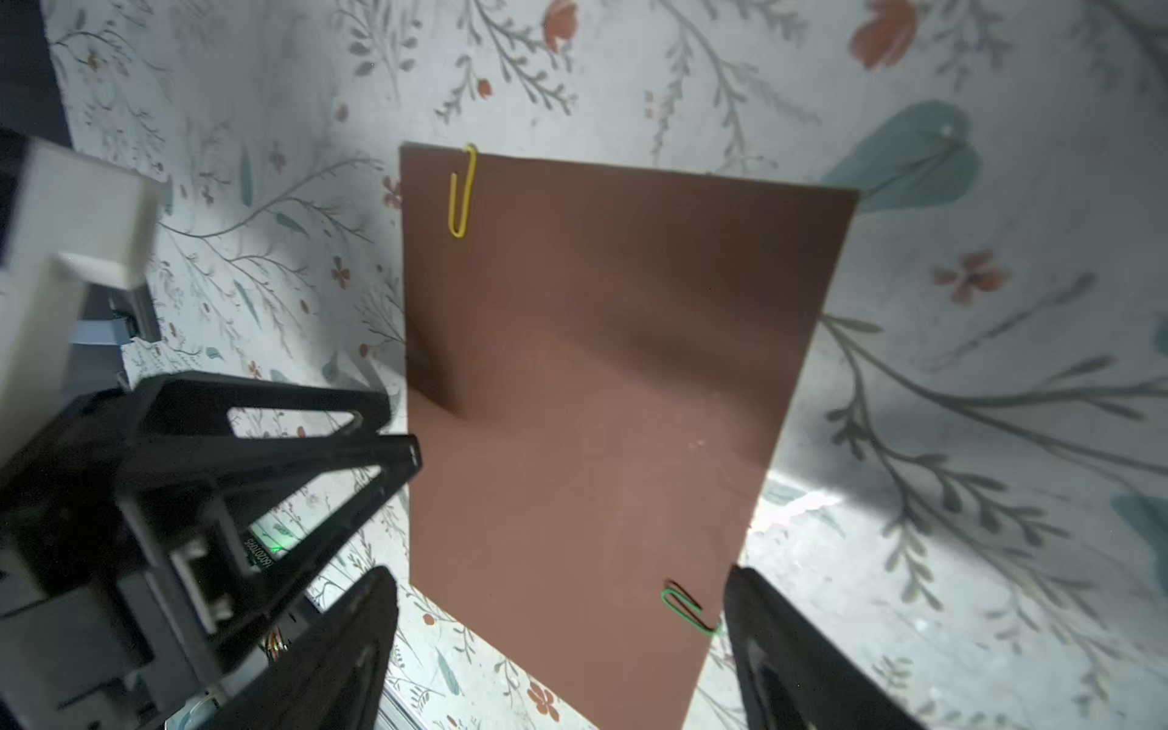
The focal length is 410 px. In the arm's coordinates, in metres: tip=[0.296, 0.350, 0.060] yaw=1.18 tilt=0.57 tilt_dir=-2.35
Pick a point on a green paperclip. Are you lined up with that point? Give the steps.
Green paperclip: at (675, 589)
Spot straight below the gripper: (645, 486)
Error right in the picture ≈ 0.013 m
Error up in the picture ≈ -0.035 m
Picture right, in the arm's axes = (cos(yaw), sin(yaw)) = (cos(1.18), sin(1.18)) = (0.381, 0.925)
Picture up, in the arm's axes = (-sin(yaw), cos(yaw)) = (-0.925, 0.381)
Move = error right × picture right + error up × picture up = 0.013 × (0.381, 0.925) + (-0.035) × (-0.925, 0.381) = (0.037, -0.001) m
Target = tip + move = (0.296, 0.350) + (0.037, -0.001) = (0.333, 0.349) m
Length of the move = √(0.037² + (-0.001)²) = 0.037 m
Lined up (within 0.02 m)? 0.037 ≥ 0.02, so no
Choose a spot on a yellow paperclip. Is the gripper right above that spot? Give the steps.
Yellow paperclip: at (468, 148)
Spot straight below the gripper: (645, 486)
Error right in the picture ≈ -0.066 m
Error up in the picture ≈ 0.102 m
Picture right, in the arm's axes = (cos(yaw), sin(yaw)) = (cos(1.18), sin(1.18)) = (0.381, 0.925)
Picture up, in the arm's axes = (-sin(yaw), cos(yaw)) = (-0.925, 0.381)
Move = error right × picture right + error up × picture up = -0.066 × (0.381, 0.925) + 0.102 × (-0.925, 0.381) = (-0.119, -0.022) m
Target = tip + move = (0.296, 0.350) + (-0.119, -0.022) = (0.177, 0.328) m
Length of the move = √((-0.119)² + (-0.022)²) = 0.121 m
Lined up (within 0.02 m)? 0.121 ≥ 0.02, so no
